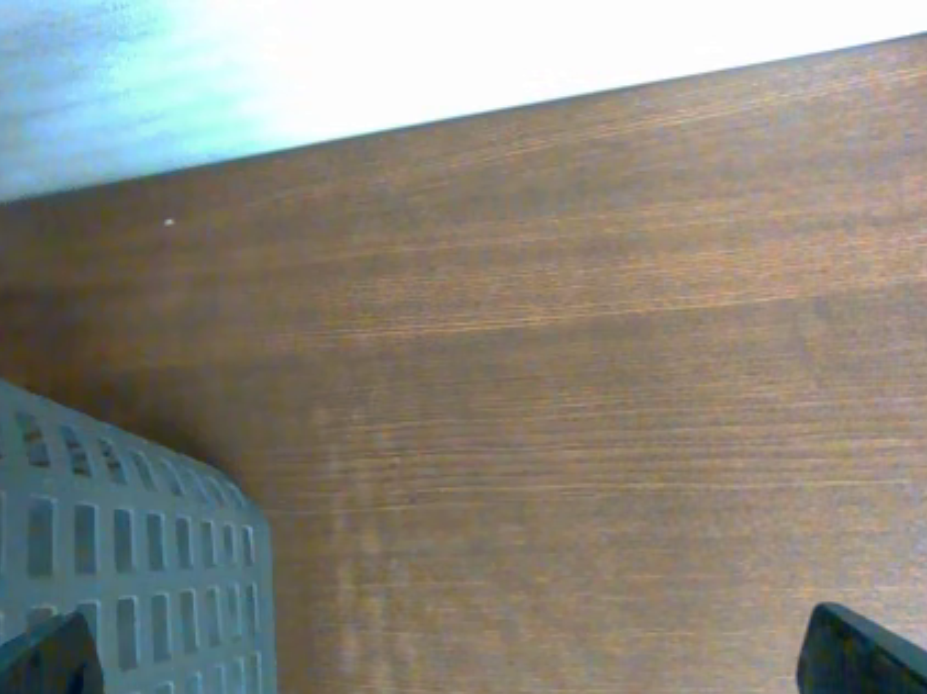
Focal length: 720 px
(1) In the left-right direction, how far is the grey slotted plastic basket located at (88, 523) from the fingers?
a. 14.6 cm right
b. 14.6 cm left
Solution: b.
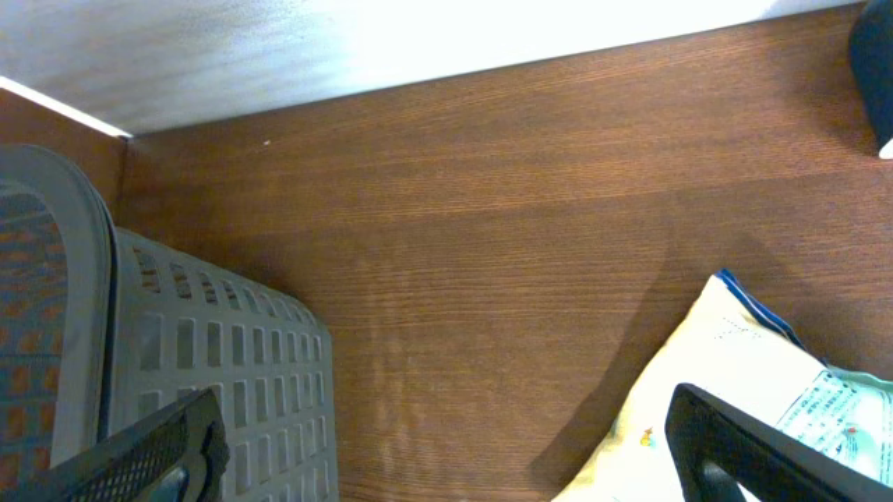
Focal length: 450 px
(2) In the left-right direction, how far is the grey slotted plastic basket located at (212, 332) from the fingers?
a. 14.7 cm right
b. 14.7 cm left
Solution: b.
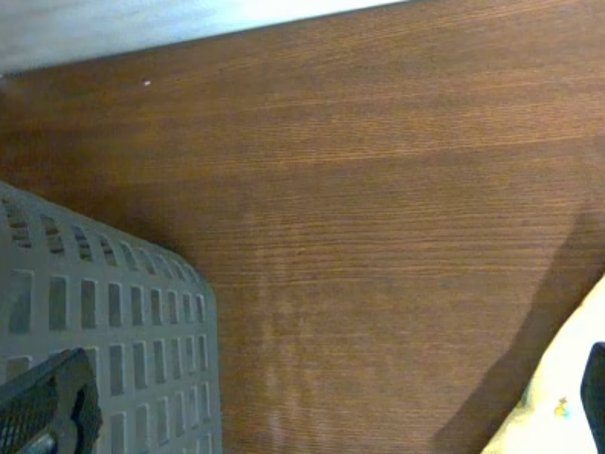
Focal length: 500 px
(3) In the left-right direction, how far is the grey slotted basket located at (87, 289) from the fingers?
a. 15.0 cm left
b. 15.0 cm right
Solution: a.
